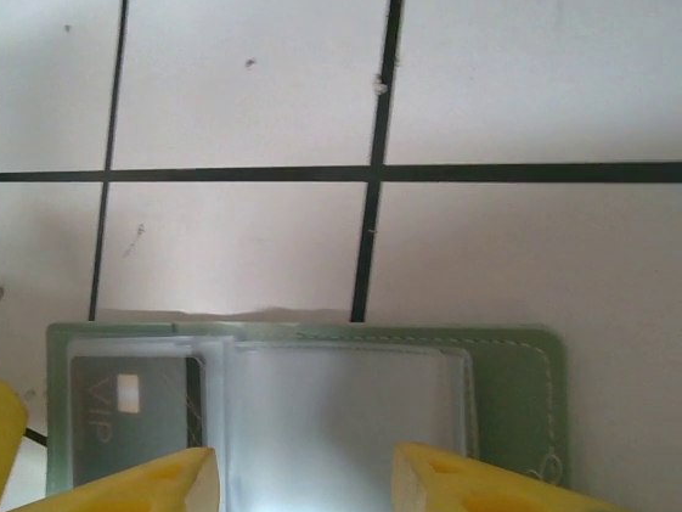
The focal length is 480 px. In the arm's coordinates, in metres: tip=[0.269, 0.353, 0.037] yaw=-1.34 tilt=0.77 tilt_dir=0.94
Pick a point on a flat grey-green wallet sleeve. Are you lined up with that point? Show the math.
Flat grey-green wallet sleeve: at (512, 387)
Where the gripper would land, going straight down: (358, 446)
Offset right in the picture ≈ 0.034 m
Offset up in the picture ≈ 0.016 m
Picture right, in the arm's axes = (cos(yaw), sin(yaw)) = (cos(-1.34), sin(-1.34)) = (0.229, -0.973)
Picture up, in the arm's axes = (-sin(yaw), cos(yaw)) = (0.973, 0.229)
Move = offset right * picture right + offset up * picture up = 0.034 * (0.229, -0.973) + 0.016 * (0.973, 0.229) = (0.023, -0.029) m
Goal = tip + move = (0.269, 0.353) + (0.023, -0.029) = (0.292, 0.324) m
Length of the move = sqrt(0.023^2 + (-0.029)^2) = 0.037 m
Lined up (within 0.02 m)? 0.037 >= 0.02, so no
